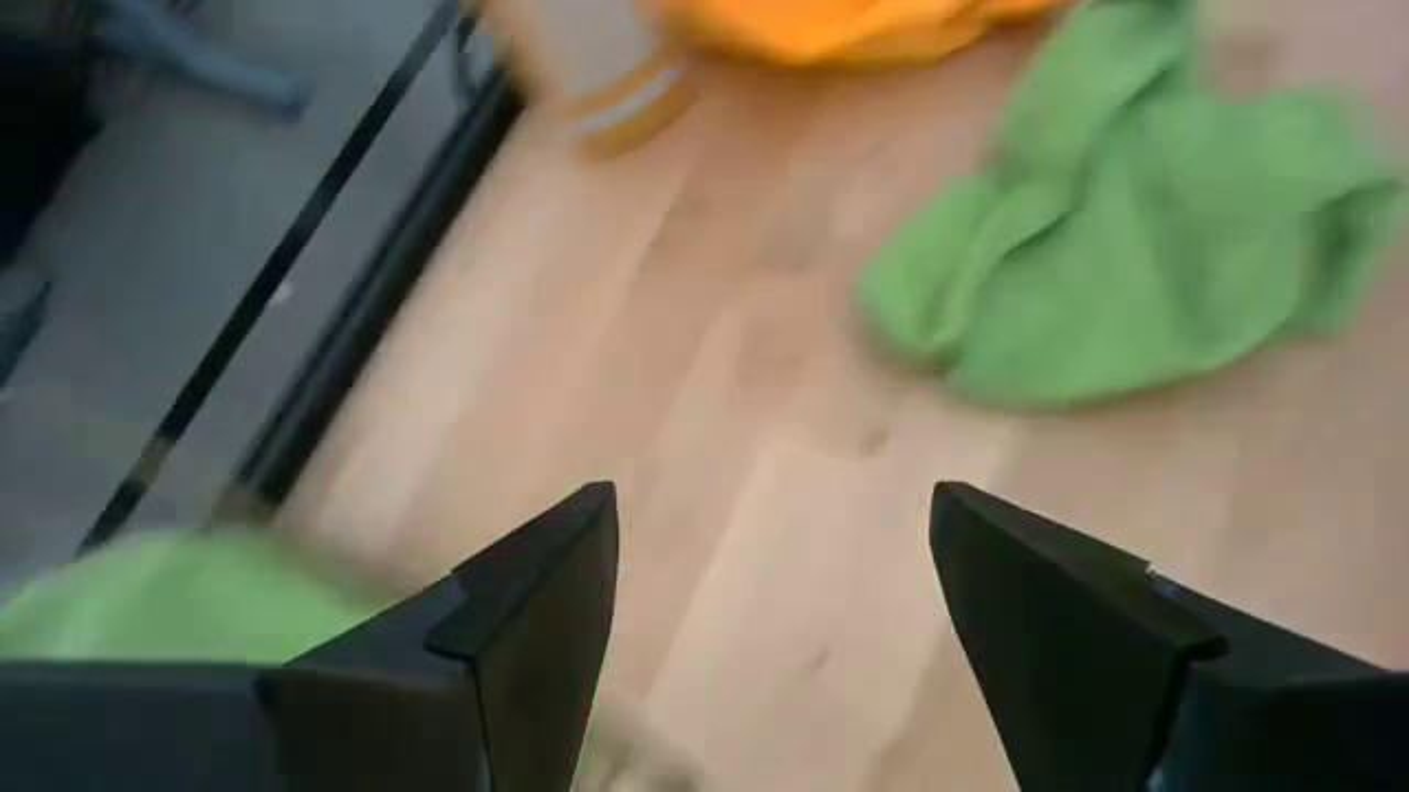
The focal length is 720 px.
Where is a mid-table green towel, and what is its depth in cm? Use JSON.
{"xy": [1123, 245], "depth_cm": 26.8}
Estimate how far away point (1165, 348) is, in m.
0.257
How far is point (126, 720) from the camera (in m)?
0.035
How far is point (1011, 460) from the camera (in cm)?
28.5
